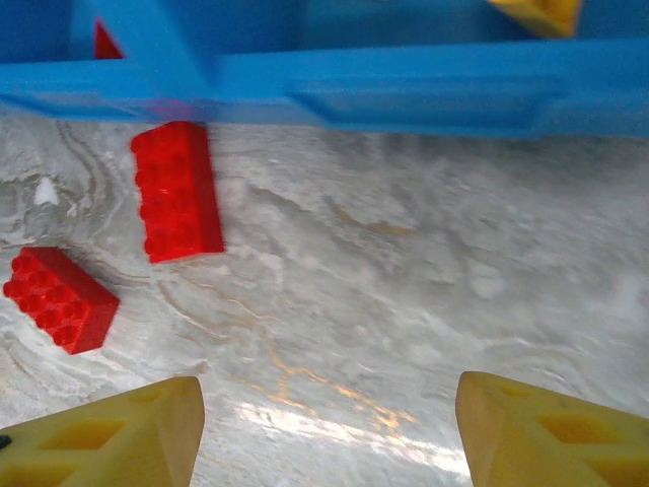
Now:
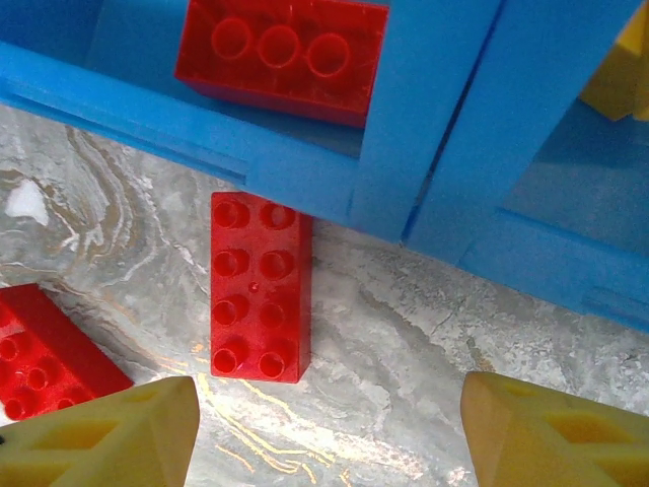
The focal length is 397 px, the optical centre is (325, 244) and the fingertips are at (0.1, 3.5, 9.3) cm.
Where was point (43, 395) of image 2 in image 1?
[60, 313]
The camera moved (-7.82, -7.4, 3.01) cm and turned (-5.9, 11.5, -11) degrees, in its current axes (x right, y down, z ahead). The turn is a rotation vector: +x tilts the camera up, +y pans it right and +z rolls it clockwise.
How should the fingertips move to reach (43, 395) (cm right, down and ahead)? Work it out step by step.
Match in image 1: (60, 313)
Lens distortion: small
With the camera's turn undone = (60, 313) rotated by (5.9, -11.5, 11) degrees = (-79, 211)
Shift in y = 211 - 395 = -184 px
Pixels from centre = 211 - 244 = -33 px
Depth = (focal length * move down - pixels from centre * move ahead) / shift = (397 * (-7.4) - (-33) * 3.01) / (-184) = (-2937.8 - (-99.33)) / (-184) = -2838.47 / (-184) = 15.4 cm
Right of the camera: about -11.1 cm
Down from the camera: about 5.9 cm
Offset = (right, down, depth) - fingertips = (-11.1, 5.9, 15.4) - (0.1, 3.5, 9.3) = (-11.2, 2.4, 6.1) cm
Between the fingers? no
